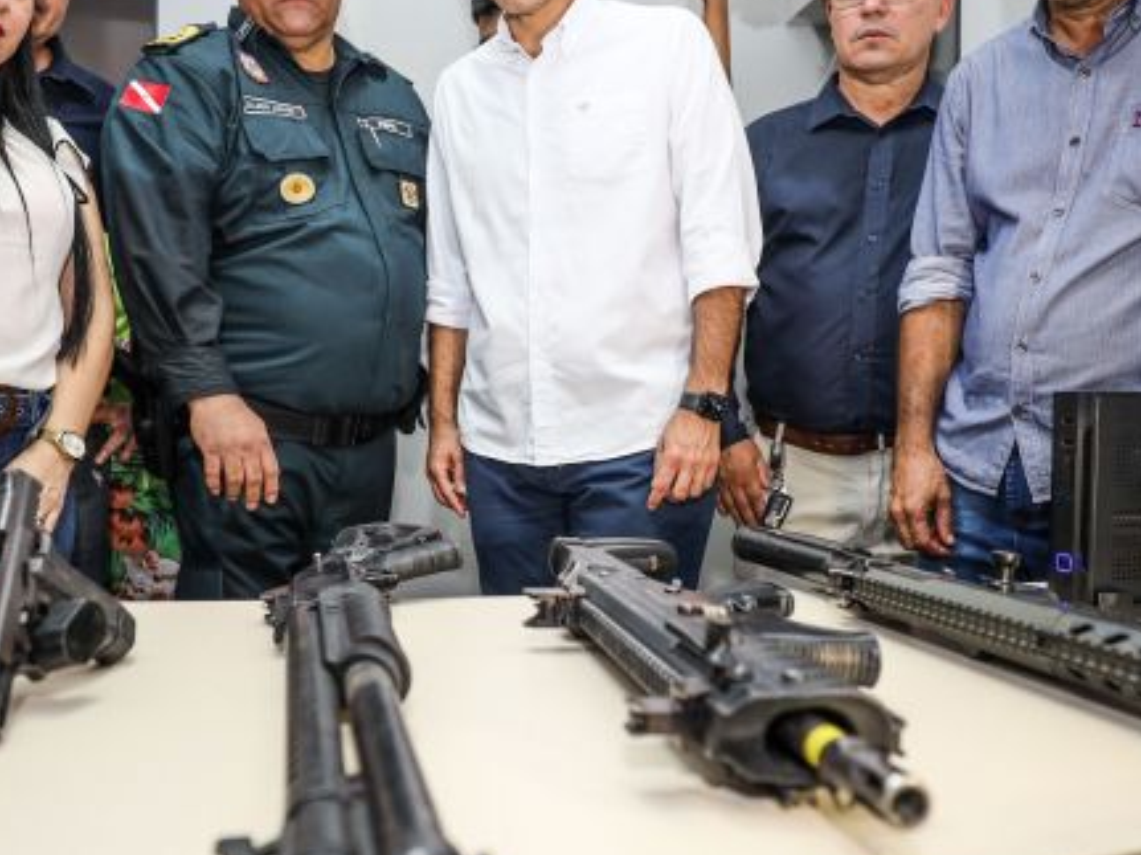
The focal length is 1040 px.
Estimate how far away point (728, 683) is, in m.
0.748
